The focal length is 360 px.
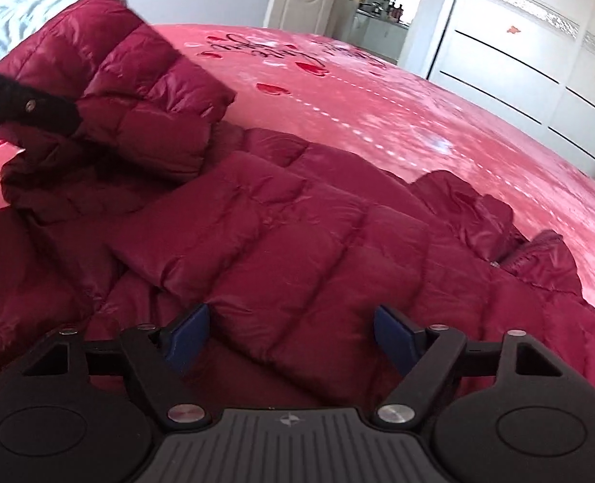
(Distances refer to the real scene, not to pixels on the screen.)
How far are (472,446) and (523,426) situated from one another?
12 mm

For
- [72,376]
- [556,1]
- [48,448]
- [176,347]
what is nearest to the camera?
[48,448]

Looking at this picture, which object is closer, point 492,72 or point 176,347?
point 176,347

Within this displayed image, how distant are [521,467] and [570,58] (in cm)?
228.1

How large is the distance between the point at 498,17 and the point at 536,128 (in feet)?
2.353

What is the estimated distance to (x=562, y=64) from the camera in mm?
1423

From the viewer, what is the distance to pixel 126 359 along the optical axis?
3.07 inches

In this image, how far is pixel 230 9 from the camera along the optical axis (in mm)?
1616

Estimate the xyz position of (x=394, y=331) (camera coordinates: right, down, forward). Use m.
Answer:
(0.035, 0.033, 0.124)

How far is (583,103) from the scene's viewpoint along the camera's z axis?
1.427 m

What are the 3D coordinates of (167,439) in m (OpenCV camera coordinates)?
(-0.022, 0.034, 0.051)

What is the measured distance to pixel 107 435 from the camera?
0.161 ft

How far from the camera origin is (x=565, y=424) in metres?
0.046

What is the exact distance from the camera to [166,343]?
0.101 metres

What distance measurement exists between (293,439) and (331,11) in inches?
106.53

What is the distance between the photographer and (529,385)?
0.060 meters

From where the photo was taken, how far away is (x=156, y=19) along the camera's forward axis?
134.8cm

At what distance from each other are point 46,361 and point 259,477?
68mm

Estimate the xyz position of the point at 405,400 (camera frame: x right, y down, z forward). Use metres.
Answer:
(0.021, 0.032, 0.064)

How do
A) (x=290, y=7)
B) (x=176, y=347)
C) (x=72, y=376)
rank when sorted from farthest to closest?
(x=290, y=7)
(x=176, y=347)
(x=72, y=376)

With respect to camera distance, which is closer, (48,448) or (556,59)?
(48,448)

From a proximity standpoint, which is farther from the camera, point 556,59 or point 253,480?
point 556,59

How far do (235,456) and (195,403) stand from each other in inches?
0.71
